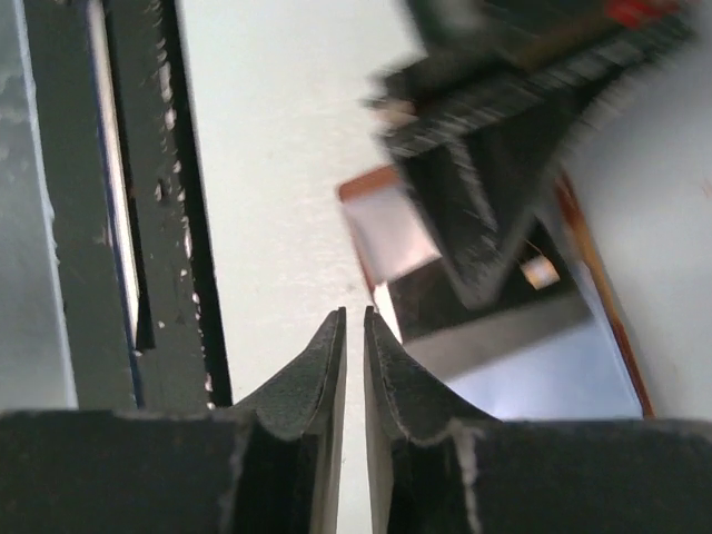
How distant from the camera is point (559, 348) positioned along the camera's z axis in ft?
0.669

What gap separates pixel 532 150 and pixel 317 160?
12.5 cm

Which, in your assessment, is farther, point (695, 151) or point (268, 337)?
point (268, 337)

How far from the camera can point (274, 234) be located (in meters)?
0.270

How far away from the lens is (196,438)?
0.106 ft

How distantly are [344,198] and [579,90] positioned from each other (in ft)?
0.390

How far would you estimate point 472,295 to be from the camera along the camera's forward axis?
0.203 metres

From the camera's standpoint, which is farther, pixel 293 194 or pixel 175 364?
pixel 175 364

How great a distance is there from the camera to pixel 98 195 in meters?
0.318

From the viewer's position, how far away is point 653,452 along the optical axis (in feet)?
0.104

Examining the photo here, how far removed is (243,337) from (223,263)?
0.046 metres

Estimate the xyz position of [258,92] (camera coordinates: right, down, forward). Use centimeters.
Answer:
(-5.5, -9.8, 26.9)

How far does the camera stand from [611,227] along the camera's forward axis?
0.202 m

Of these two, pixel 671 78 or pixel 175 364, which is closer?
pixel 671 78

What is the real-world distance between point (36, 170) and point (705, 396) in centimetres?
41.6

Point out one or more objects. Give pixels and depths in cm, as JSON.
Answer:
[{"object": "holder", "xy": [612, 324], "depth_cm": 19.9}]

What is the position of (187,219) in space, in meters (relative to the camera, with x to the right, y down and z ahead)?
(-0.103, -0.029, 0.293)

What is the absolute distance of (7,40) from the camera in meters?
0.346
